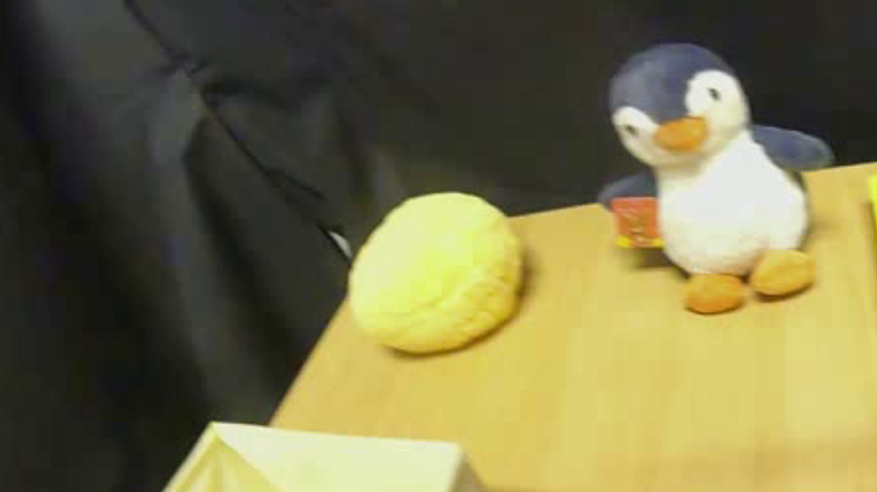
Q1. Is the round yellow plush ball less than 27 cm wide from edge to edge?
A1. Yep

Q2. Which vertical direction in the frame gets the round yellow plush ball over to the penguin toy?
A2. Up

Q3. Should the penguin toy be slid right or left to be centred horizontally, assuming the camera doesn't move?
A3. Left

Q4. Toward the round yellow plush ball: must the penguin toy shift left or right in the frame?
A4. Left

